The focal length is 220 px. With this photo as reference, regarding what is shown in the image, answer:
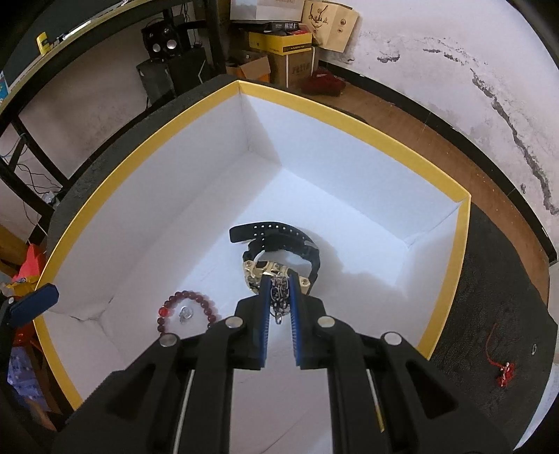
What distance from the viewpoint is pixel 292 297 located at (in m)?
0.100

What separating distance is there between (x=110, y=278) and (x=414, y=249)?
0.322 metres

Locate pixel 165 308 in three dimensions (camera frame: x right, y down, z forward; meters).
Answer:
(-0.116, 0.080, 0.183)

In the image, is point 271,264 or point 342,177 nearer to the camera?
point 271,264

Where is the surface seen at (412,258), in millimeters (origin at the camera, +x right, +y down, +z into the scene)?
(131, 29, 182)

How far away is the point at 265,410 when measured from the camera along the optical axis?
0.473 ft

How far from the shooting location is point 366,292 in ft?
0.632

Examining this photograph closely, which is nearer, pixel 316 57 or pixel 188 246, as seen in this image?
pixel 188 246

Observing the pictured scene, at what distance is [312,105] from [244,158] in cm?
13.0

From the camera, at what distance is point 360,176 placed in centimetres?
18.6

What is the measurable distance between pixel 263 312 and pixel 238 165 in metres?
0.213

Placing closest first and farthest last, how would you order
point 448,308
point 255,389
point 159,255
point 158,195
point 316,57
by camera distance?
point 448,308 → point 255,389 → point 158,195 → point 159,255 → point 316,57

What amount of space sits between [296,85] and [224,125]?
46.82 inches

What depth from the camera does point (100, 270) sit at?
0.508 ft

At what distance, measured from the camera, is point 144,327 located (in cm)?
17.4

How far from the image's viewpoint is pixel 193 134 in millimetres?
181

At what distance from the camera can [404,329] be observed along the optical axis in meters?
0.120

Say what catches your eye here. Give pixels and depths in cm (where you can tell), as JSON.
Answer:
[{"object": "silver chain", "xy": [280, 299]}, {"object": "string", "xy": [505, 374]}, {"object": "dark patterned cloth", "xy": [496, 293]}, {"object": "dark red bead bracelet", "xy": [190, 307]}, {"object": "black strap", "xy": [276, 244], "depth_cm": 19.2}]
